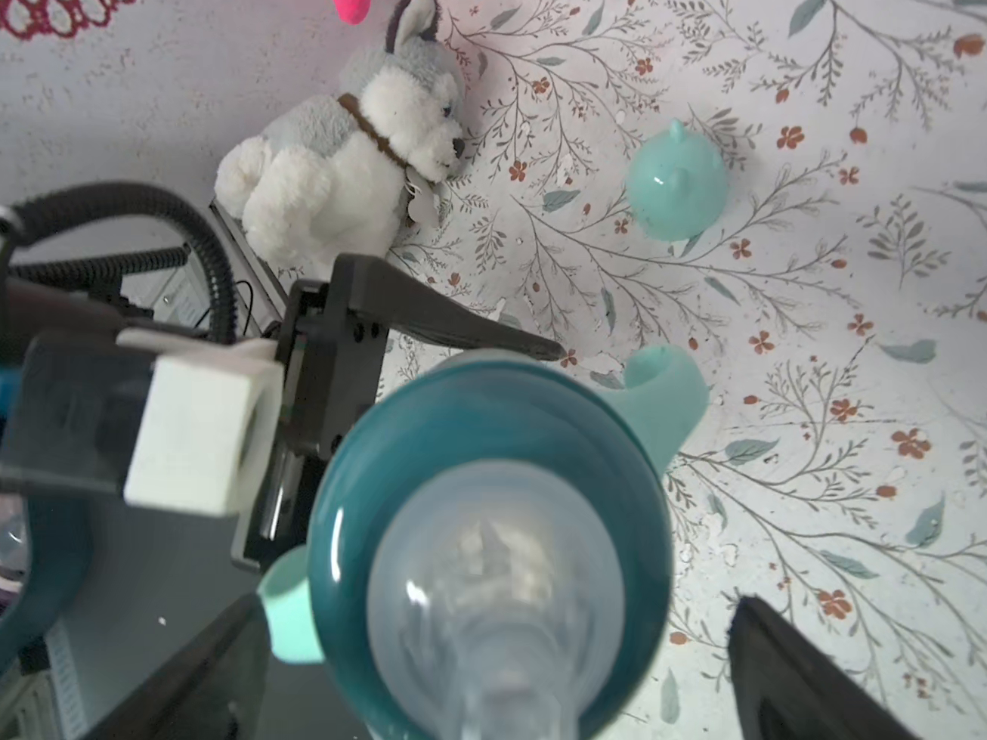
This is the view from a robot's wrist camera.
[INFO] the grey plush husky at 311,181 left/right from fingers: left by 15.2 centimeters
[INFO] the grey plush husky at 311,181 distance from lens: 40.1 centimeters
